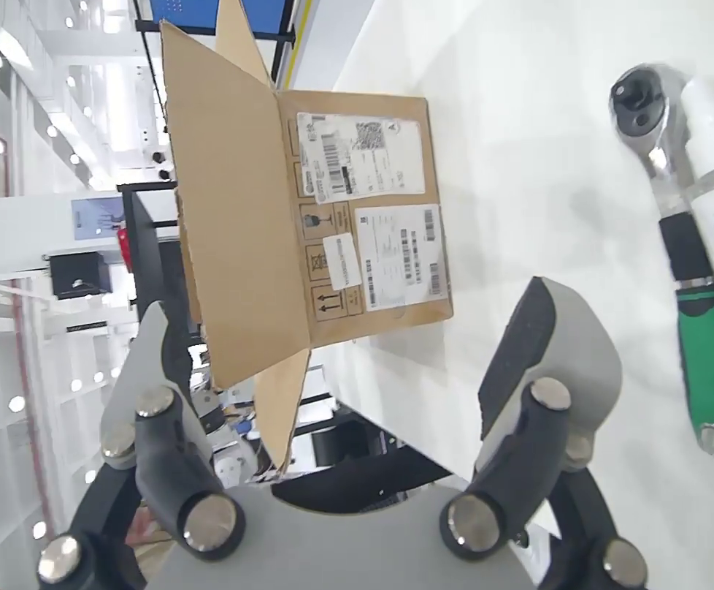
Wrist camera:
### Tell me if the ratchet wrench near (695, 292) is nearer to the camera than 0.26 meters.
yes

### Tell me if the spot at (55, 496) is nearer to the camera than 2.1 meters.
no

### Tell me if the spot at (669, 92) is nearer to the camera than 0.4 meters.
yes

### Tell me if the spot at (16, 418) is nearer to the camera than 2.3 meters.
no

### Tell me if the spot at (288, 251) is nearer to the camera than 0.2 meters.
no

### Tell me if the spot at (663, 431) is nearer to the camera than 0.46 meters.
yes

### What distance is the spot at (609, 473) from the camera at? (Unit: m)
about 0.256 meters

